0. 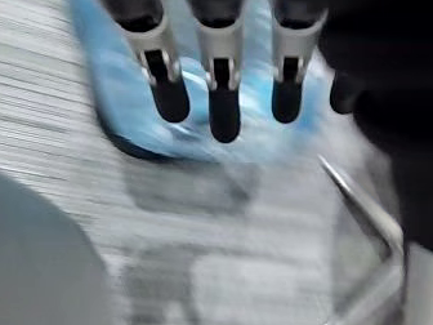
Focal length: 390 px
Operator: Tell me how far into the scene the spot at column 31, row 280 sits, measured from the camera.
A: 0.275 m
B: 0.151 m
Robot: B
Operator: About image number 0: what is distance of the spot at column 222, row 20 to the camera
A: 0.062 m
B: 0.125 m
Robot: B
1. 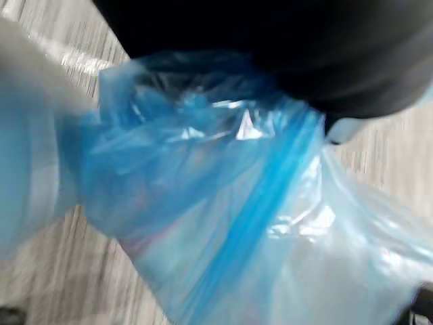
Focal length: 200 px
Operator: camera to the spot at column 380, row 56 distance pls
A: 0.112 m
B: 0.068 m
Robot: A
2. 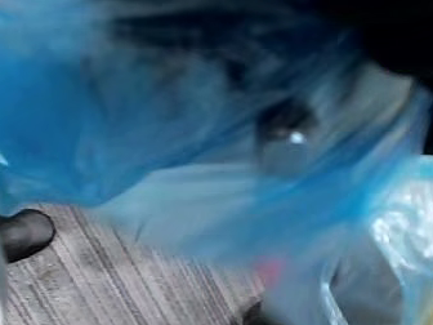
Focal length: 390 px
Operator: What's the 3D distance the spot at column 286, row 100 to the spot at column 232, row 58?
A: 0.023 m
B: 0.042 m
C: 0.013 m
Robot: C
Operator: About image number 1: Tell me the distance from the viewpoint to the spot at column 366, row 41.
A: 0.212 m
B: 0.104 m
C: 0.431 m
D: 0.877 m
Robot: B
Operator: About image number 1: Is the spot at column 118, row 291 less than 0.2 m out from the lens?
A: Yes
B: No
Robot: B
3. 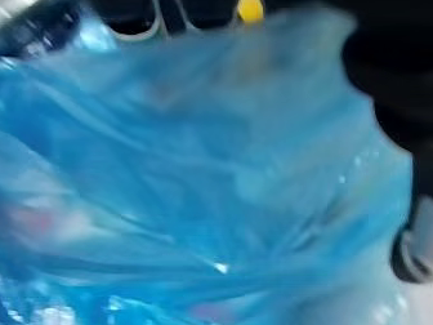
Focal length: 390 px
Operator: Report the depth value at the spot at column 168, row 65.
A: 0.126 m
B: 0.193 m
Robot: A
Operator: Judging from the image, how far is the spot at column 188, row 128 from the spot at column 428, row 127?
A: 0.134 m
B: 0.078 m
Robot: B
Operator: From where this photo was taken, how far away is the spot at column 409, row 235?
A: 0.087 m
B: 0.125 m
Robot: A
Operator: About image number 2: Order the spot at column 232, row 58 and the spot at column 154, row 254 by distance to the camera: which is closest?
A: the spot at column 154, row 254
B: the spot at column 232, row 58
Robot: B
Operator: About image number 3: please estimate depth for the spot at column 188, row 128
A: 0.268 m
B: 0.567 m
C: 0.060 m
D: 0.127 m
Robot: D
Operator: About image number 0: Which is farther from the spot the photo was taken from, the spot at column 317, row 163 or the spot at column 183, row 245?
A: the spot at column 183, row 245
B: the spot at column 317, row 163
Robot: B
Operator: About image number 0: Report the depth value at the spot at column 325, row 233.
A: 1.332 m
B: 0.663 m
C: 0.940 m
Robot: B
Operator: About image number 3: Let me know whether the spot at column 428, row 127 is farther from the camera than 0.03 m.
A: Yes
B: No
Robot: A
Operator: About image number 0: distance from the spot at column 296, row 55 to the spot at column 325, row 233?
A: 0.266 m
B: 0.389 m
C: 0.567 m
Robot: C
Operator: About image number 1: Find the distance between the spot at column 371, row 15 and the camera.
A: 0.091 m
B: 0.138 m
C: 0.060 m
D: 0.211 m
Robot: A
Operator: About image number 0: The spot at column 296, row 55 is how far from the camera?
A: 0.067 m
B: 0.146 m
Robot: B
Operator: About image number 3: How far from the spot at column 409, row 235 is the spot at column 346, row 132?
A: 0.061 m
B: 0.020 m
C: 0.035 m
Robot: C
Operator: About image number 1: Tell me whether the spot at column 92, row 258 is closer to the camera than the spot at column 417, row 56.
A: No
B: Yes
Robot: A
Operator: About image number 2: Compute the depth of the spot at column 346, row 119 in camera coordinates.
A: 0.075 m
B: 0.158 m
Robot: A
